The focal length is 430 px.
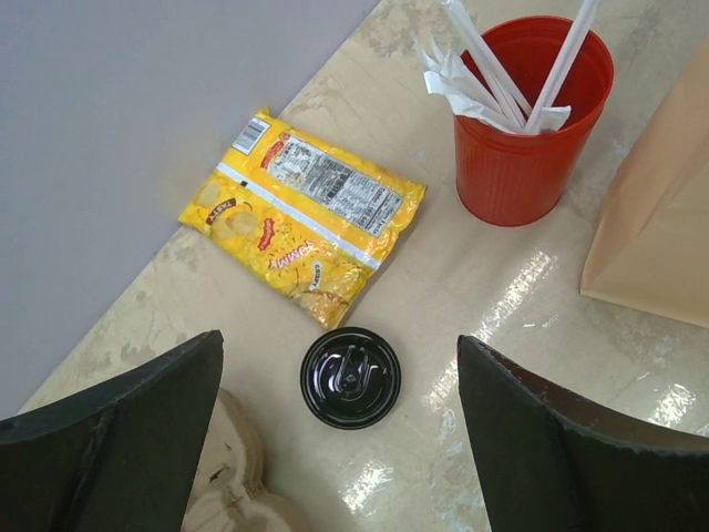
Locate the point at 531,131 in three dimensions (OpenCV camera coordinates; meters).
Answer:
(0.121, -0.098, 0.305)

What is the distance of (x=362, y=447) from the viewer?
0.40m

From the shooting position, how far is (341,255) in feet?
1.41

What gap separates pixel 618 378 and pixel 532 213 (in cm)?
16.2

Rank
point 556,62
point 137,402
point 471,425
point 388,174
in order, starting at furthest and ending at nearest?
point 388,174
point 556,62
point 471,425
point 137,402

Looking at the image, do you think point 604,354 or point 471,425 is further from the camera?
point 604,354

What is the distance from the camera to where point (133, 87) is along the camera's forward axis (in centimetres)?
38.4

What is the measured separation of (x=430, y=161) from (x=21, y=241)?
402 millimetres

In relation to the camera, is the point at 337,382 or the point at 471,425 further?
the point at 337,382

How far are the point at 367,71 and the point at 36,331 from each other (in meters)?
0.47

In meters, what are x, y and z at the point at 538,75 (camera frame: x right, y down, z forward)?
(0.145, -0.158, 0.349)

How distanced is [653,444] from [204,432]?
11.5 cm

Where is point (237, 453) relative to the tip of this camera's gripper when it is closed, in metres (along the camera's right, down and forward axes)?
(-0.093, 0.125, 0.201)

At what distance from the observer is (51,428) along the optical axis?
68mm

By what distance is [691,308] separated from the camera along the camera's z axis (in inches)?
13.31

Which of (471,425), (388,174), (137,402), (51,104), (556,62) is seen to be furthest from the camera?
(388,174)

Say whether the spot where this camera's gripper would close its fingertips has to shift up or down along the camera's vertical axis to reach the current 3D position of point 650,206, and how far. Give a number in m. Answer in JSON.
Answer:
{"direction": "up", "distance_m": 0.062}

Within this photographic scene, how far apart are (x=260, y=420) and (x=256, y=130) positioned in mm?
312

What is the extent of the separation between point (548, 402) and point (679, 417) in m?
0.36

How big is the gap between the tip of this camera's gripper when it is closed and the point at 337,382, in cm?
25.6

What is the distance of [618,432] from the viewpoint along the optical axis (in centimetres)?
6.8

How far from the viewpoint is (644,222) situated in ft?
0.84

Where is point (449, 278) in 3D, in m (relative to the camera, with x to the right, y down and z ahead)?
(0.086, 0.009, 0.425)

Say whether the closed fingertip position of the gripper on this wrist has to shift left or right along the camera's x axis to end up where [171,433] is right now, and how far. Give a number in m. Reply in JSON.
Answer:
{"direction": "left", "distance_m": 0.039}

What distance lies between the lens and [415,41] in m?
0.52

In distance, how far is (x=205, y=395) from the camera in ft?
0.42

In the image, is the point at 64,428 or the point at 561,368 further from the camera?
the point at 561,368
